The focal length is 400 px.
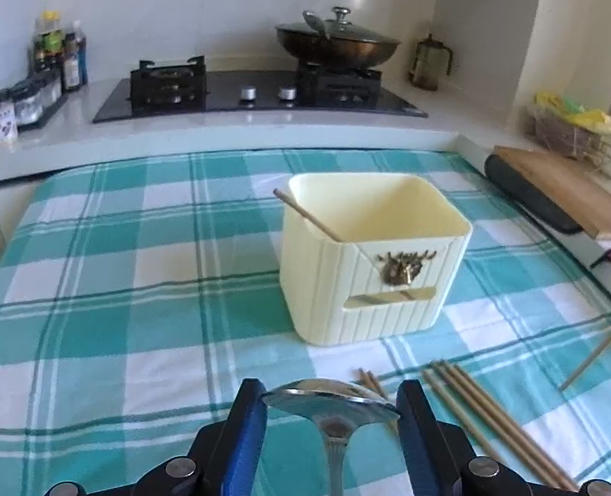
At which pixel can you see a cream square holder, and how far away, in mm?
(372, 261), 335 mm

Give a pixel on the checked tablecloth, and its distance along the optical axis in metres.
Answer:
(124,313), 0.397 metres

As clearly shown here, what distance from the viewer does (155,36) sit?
1050 millimetres

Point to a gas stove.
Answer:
(261,95)

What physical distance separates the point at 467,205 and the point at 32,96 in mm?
902

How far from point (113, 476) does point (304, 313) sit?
228 millimetres

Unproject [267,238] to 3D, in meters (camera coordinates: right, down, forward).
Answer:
(-0.050, -0.012, 0.531)

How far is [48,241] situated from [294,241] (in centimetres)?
36.8

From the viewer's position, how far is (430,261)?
353mm

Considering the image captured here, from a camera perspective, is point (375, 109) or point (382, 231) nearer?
point (382, 231)

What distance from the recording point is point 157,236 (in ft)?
1.693

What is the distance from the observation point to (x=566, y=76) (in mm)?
904

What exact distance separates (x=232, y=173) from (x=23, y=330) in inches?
16.74

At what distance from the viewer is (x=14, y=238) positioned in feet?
1.602

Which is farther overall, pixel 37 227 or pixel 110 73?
pixel 110 73

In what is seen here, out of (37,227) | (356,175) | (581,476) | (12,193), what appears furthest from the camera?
(12,193)

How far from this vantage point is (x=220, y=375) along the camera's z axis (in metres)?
0.350

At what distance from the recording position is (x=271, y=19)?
1120mm

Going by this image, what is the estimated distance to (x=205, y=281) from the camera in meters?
0.453

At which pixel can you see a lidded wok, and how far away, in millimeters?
[336, 43], 837 millimeters

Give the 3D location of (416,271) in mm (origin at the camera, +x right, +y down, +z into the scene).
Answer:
(100, 20, 354)

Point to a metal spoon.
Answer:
(333, 411)
